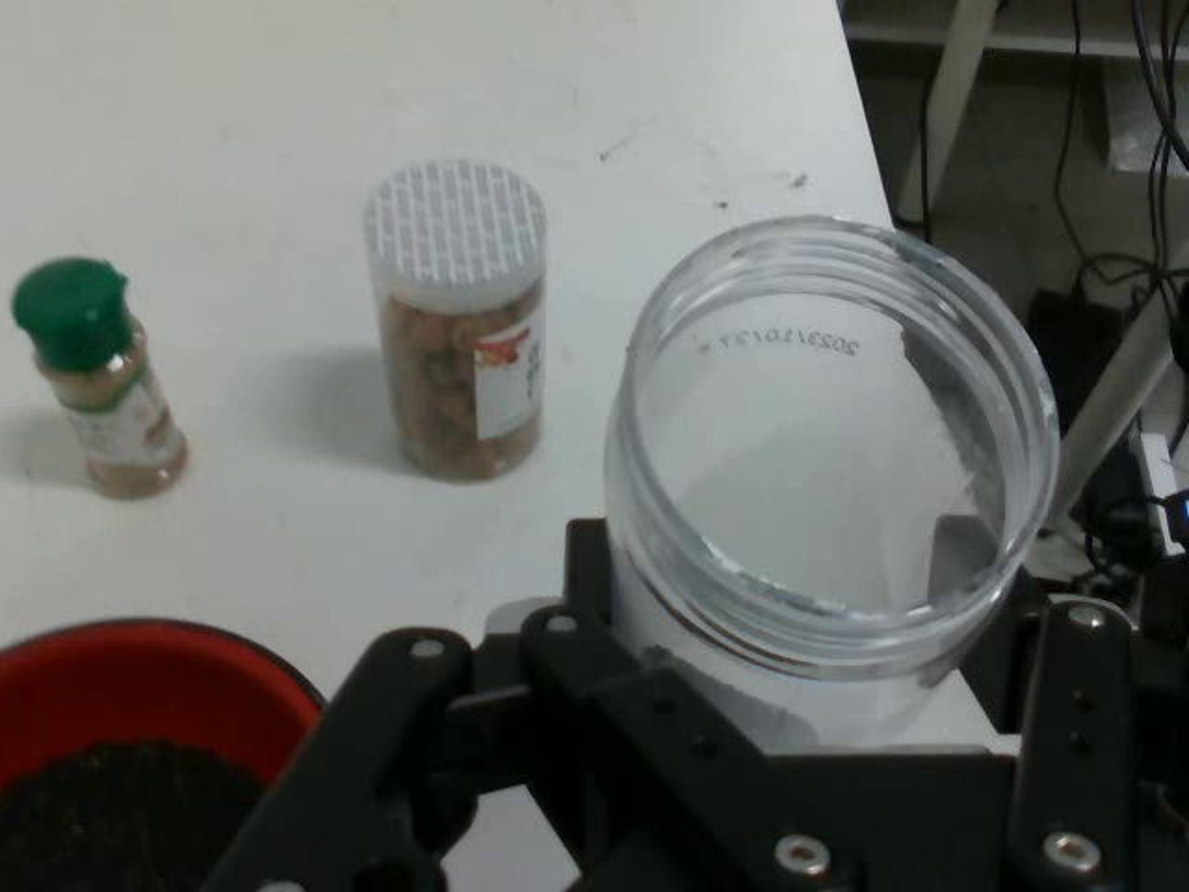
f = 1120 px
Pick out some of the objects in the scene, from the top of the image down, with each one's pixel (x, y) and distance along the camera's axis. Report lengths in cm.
plastic jar of nuts: [456, 248]; 38.0 cm
green-capped spice bottle: [88, 344]; 38.4 cm
white power strip: [1150, 450]; 110.9 cm
red bowl: [65, 692]; 35.6 cm

